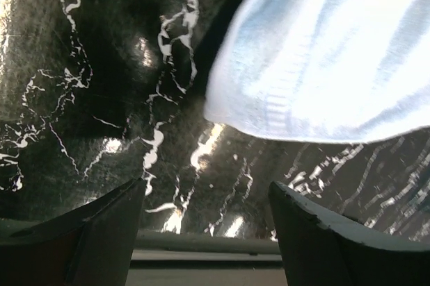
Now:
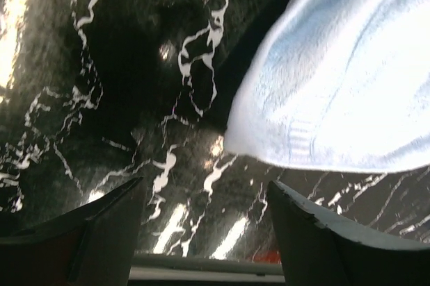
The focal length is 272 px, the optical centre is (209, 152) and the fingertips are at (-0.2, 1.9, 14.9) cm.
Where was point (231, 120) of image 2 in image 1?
[209, 94]
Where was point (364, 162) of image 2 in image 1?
[338, 134]
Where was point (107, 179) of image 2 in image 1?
[100, 157]
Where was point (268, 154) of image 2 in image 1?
[247, 126]
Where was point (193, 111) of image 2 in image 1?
[175, 89]
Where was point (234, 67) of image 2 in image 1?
[210, 46]
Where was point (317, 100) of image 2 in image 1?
[288, 75]
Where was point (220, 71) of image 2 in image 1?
[198, 50]
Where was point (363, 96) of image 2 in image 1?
[330, 71]
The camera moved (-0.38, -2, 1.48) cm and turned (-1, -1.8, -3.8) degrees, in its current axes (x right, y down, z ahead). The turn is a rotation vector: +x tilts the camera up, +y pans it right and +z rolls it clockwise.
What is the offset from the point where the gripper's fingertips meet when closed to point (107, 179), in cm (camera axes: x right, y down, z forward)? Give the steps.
Same point in image 1: (100, 157)
Lens distortion: small
With the camera's turn undone = (100, 157) rotated by (1, 1.8, 3.8) degrees = (110, 145)
Disparity in y = 145 - 179 = -34 px
Pixels from centre = 145 - 152 = -7 px
Depth = (focal length * move down - pixels from centre * move ahead) / disparity = (272 * (-2) - (-7) * 1.48) / (-34) = (-544 - (-10.36)) / (-34) = -533.64 / (-34) = 15.7 cm
Right of the camera = (x - centre x) * depth / focal length = (107 - 209) * 15.7 / 272 = -5.9 cm
Down from the camera = (y - centre y) * depth / focal length = (179 - 152) * 15.7 / 272 = 1.6 cm
Offset = (right, down, depth) - fingertips = (-5.9, 1.6, 15.7) - (-0.2, 1.9, 14.9) = (-5.7, -0.3, 0.8) cm
Between the fingers? no
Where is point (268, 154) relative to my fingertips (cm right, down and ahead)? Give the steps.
Same point in image 1: (247, 126)
Lens distortion: small
With the camera's turn undone = (247, 126) rotated by (1, 1.8, 3.8) degrees = (258, 124)
Disparity in y = 124 - 154 = -30 px
Pixels from centre = 124 - 152 = -28 px
Depth = (focal length * move down - pixels from centre * move ahead) / disparity = (272 * (-2) - (-28) * 1.48) / (-30) = (-544 - (-41.44)) / (-30) = -502.56 / (-30) = 16.8 cm
Right of the camera = (x - centre x) * depth / focal length = (268 - 209) * 16.8 / 272 = 3.6 cm
Down from the camera = (y - centre y) * depth / focal length = (154 - 152) * 16.8 / 272 = 0.1 cm
Offset = (right, down, depth) - fingertips = (3.6, 0.1, 16.8) - (-0.2, 1.9, 14.9) = (3.8, -1.8, 1.9) cm
Between the fingers? no
